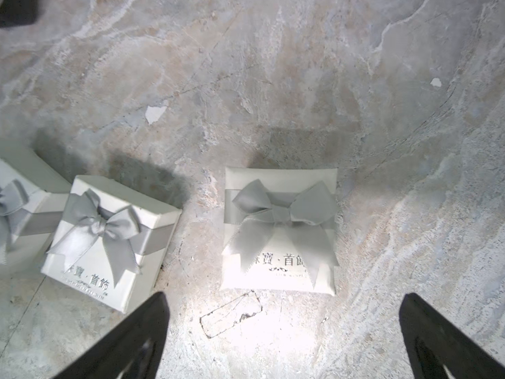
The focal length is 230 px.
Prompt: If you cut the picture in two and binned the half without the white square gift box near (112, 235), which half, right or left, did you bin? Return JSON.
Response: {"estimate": "right"}

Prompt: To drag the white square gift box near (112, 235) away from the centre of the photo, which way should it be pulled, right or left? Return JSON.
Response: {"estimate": "left"}

